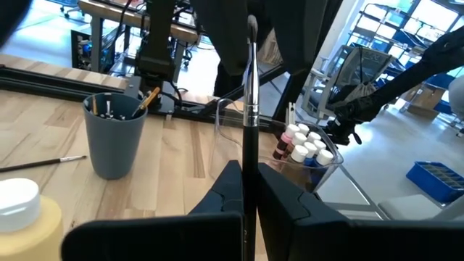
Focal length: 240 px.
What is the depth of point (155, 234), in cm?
3.5
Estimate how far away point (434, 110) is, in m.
5.078
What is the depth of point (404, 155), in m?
3.239
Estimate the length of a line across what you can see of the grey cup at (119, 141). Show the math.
True span ≈ 13.4 cm
Edge pixels: (112, 94), (124, 175)
Span in the image = √((124 − 112)² + (175 − 94)²) = 82 px
